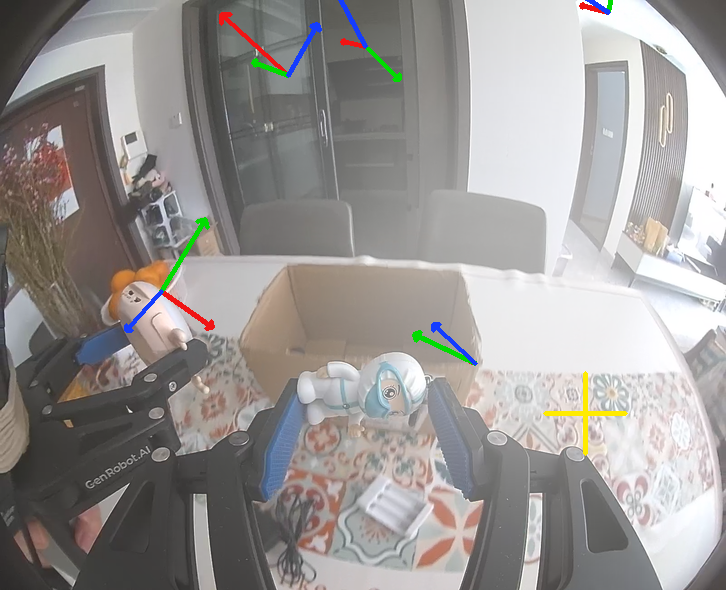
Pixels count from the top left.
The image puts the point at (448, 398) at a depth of ten centimetres.
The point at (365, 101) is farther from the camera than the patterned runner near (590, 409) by two hundred twenty-eight centimetres.
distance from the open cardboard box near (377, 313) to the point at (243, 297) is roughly thirty-five centimetres
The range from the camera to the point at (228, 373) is forty-two centimetres.
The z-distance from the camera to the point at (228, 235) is one hundred seventy-three centimetres.
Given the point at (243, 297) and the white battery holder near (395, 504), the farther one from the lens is the point at (243, 297).
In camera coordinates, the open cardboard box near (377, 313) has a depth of thirty-nine centimetres.
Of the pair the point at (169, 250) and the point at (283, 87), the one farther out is the point at (169, 250).
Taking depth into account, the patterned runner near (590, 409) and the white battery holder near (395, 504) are thirty-three centimetres apart.
